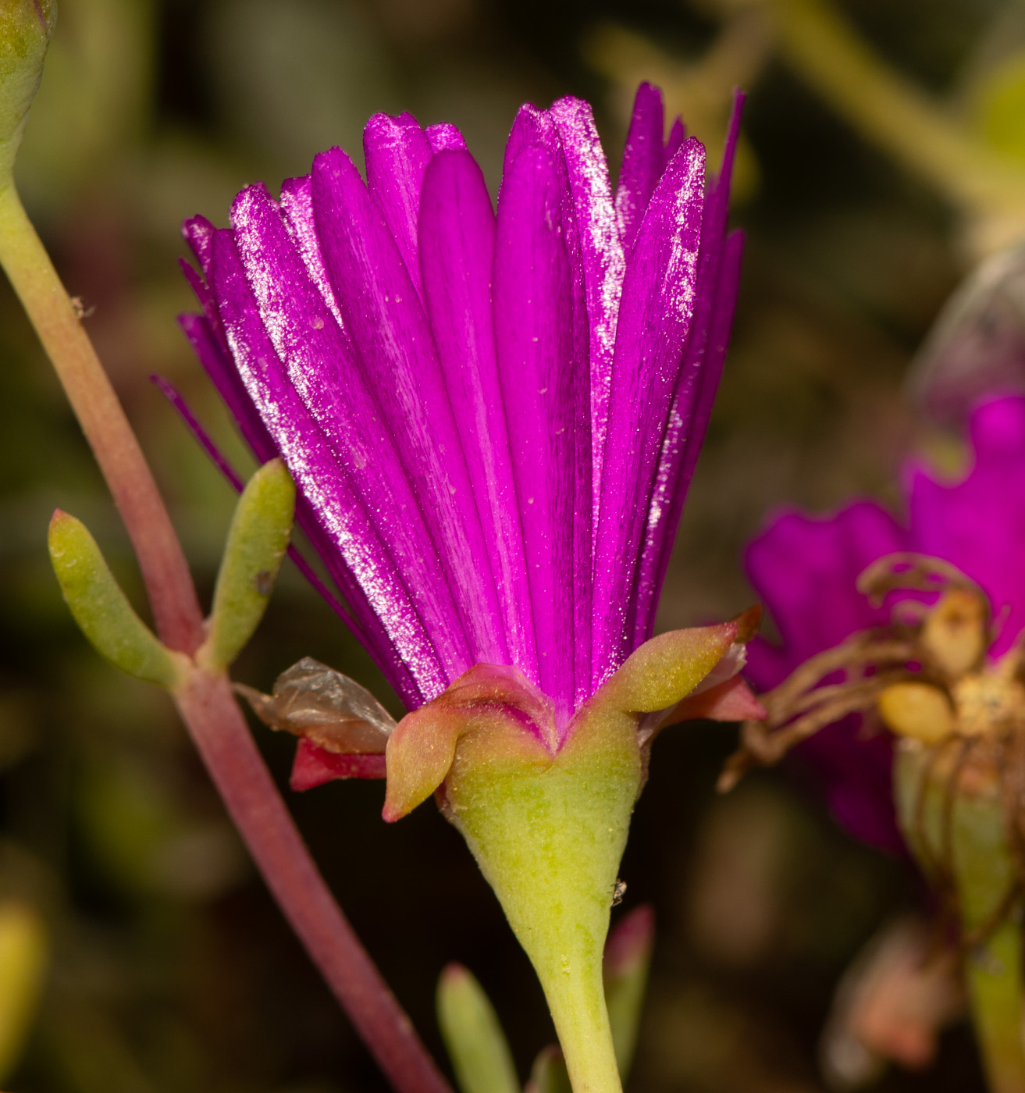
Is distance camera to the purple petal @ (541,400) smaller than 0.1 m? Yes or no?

yes

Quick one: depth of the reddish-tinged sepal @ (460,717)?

0.064 m

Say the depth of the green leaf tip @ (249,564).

0.067 m

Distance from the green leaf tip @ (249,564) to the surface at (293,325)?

0.007 m

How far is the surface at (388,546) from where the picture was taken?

0.065 m

